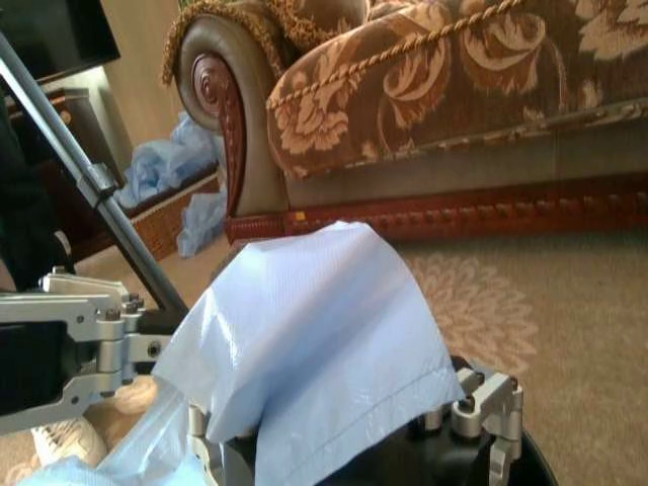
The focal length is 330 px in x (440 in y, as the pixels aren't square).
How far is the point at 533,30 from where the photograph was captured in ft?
1.812

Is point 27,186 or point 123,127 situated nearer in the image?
point 27,186

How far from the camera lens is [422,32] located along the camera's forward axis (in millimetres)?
634

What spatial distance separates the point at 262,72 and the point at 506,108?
0.599m

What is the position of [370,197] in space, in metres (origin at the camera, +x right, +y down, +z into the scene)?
(0.112, -0.101, 0.870)

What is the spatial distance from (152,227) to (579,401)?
1.451m

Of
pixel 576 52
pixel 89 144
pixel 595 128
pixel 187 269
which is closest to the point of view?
pixel 576 52

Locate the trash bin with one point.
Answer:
[532, 468]

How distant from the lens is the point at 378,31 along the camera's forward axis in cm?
68.9

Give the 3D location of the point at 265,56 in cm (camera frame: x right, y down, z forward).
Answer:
(-16.6, -38.8, 88.2)

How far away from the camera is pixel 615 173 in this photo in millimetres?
640

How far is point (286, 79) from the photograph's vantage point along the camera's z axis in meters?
0.796

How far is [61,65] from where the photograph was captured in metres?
1.776

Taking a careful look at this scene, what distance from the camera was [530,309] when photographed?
68.2 cm

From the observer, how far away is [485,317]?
701mm

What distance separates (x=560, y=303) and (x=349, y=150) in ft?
1.645

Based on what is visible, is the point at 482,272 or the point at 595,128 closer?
the point at 595,128

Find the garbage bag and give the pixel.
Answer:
(315, 343)

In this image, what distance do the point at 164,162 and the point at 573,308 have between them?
59.70 inches
